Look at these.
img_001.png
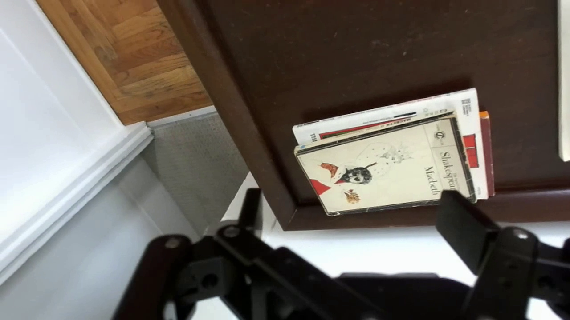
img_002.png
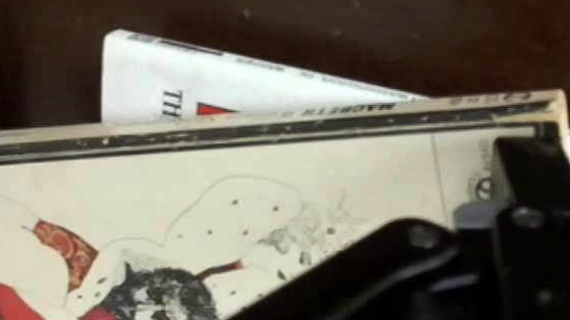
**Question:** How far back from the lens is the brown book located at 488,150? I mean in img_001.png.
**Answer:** about 34.3 cm

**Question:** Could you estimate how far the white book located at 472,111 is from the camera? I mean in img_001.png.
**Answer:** about 31.4 cm

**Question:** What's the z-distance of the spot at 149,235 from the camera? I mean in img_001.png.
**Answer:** about 152.9 cm

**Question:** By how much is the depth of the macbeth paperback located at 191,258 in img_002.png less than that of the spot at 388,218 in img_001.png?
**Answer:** 20.6 cm

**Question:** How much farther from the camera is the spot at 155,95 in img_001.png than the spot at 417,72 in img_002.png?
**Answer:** 109.6 cm

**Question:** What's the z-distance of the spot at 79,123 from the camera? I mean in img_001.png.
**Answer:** about 129.3 cm

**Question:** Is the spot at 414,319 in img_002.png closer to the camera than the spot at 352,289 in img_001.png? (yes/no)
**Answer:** no

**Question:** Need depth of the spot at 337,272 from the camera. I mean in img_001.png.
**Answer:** about 44.7 cm

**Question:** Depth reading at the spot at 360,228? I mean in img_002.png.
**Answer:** about 19.0 cm

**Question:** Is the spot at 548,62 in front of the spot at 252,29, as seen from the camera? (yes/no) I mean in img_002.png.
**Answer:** yes

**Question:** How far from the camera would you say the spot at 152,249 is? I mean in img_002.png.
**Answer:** about 21.5 cm

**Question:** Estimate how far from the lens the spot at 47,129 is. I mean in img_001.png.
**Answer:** about 117.5 cm

